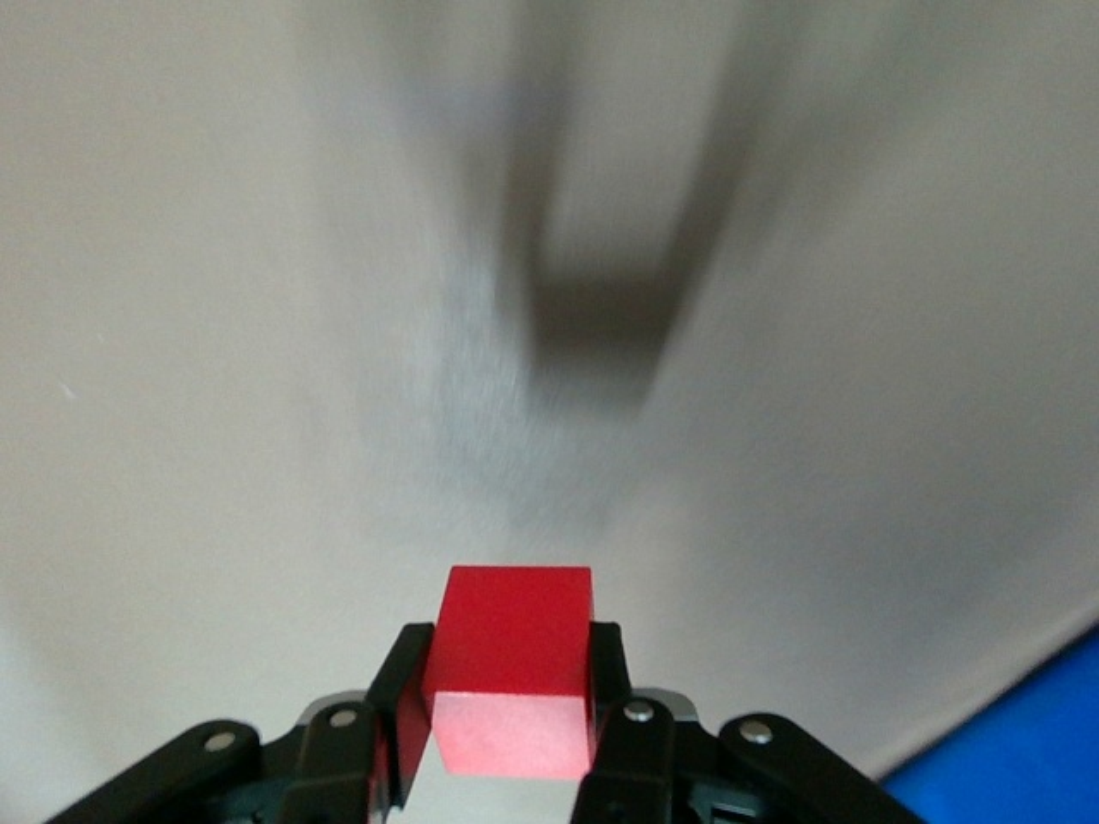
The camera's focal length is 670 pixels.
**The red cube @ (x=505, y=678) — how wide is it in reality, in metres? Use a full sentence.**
The red cube @ (x=505, y=678) has a width of 0.034 metres.

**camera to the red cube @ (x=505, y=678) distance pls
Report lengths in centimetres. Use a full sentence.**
Relative to the camera, the red cube @ (x=505, y=678) sits at a depth of 13.6 centimetres.

